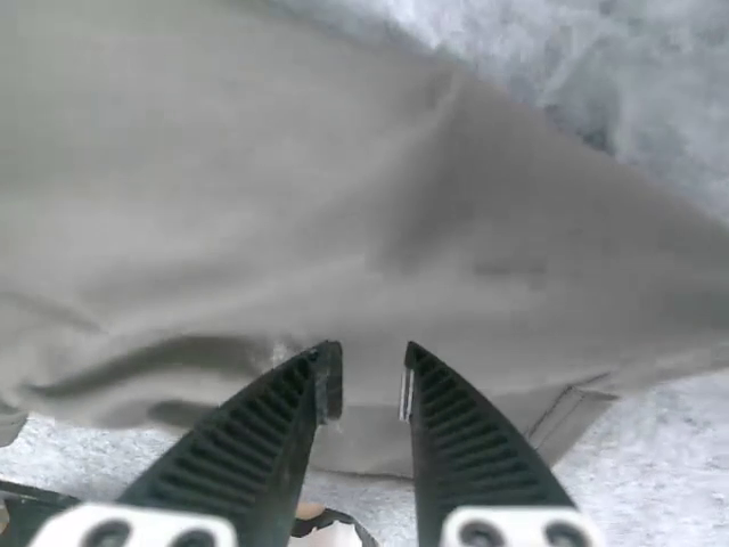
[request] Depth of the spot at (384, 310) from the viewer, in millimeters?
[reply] From where the picture was taken, the spot at (384, 310) is about 166 mm away.
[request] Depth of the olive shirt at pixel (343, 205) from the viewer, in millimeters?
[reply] From where the picture was taken, the olive shirt at pixel (343, 205) is about 153 mm away.
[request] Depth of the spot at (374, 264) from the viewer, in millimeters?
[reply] From where the picture was taken, the spot at (374, 264) is about 159 mm away.
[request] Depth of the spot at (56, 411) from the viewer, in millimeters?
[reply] From where the picture was taken, the spot at (56, 411) is about 217 mm away.
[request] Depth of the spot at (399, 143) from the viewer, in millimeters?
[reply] From where the picture was taken, the spot at (399, 143) is about 141 mm away.
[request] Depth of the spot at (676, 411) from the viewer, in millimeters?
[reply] From where the picture was taken, the spot at (676, 411) is about 193 mm away.
